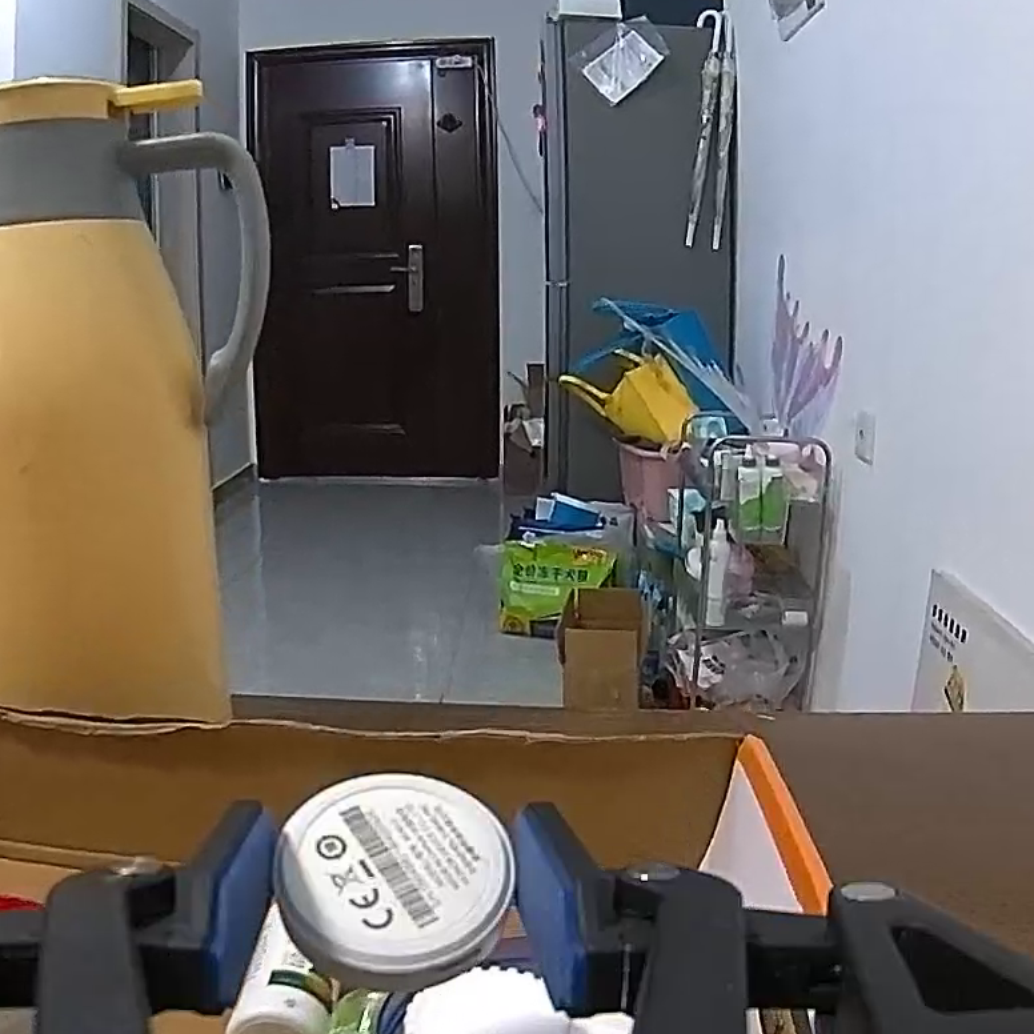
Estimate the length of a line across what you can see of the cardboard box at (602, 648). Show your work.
Actual size ≈ 18.4 cm
Opposite edges: (557, 648), (644, 648)
Apparent size = 644 - 557 = 87 px
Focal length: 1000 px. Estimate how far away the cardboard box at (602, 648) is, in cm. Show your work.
Distance from the camera = focal length · actual size / apparent size = 1000 · 18.4 / 87 = 211.5 cm
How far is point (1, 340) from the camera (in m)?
0.370
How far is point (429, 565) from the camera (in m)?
3.536
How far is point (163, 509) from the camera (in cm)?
41.2
